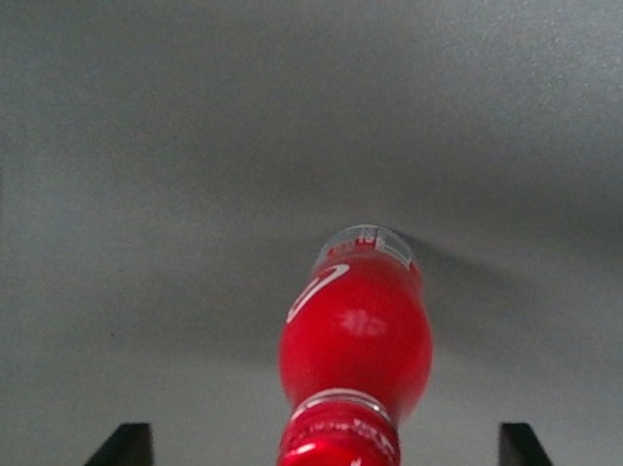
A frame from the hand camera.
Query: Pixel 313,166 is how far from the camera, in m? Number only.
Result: 0.301
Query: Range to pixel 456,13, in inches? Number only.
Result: 11.1
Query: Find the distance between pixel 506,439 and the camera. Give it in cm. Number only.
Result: 12.6
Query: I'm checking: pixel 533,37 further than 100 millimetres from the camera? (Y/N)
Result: Y
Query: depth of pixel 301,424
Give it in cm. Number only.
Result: 13.6
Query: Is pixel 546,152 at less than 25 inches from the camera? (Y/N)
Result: Y
